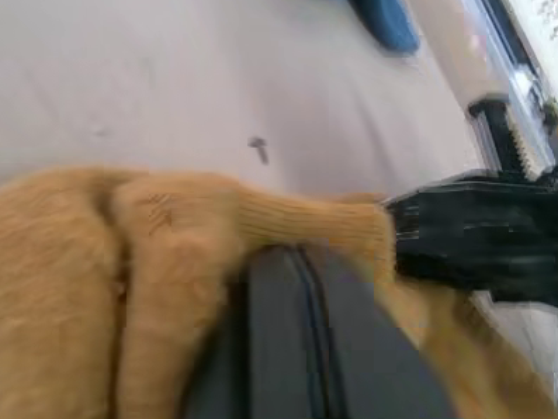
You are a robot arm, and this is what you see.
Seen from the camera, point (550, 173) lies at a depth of 17.1 cm.
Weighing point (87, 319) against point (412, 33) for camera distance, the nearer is point (87, 319).
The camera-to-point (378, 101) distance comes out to 25.6 cm.
